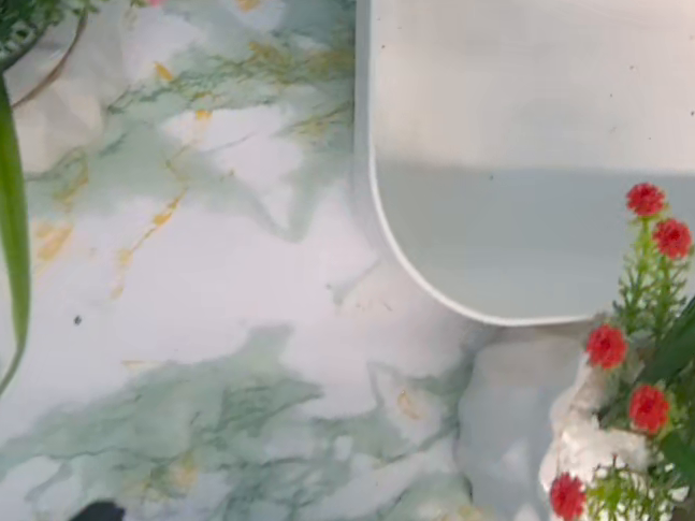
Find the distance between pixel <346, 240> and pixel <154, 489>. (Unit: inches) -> about 4.2 in
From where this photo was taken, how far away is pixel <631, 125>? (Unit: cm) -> about 32.4 cm
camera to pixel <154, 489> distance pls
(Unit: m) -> about 0.287 m
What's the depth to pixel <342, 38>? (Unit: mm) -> about 305 mm
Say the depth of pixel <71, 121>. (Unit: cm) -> about 25.6 cm
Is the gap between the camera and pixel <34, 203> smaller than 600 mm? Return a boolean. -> true
